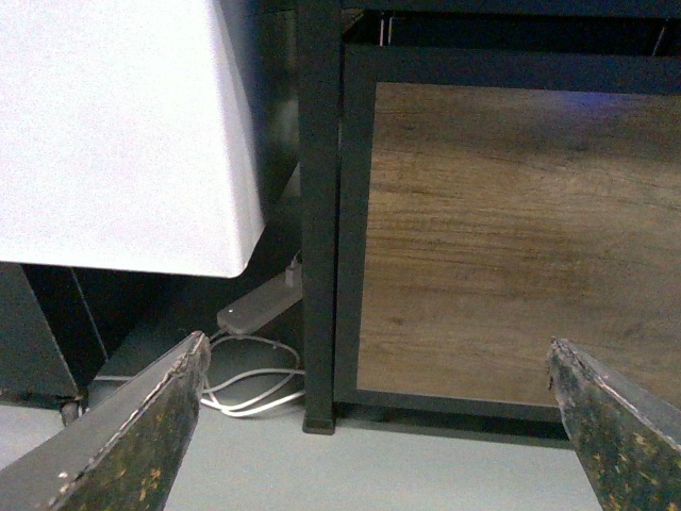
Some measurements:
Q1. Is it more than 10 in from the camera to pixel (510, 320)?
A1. yes

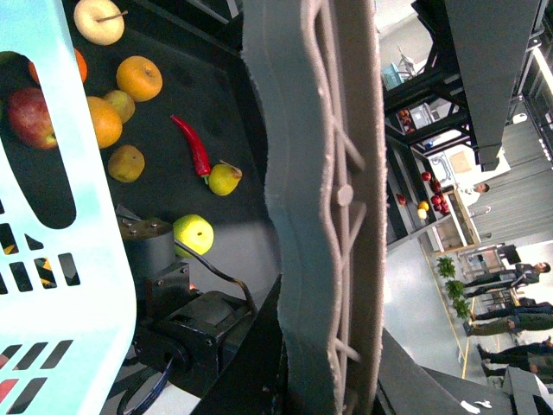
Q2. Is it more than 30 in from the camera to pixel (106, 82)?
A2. no

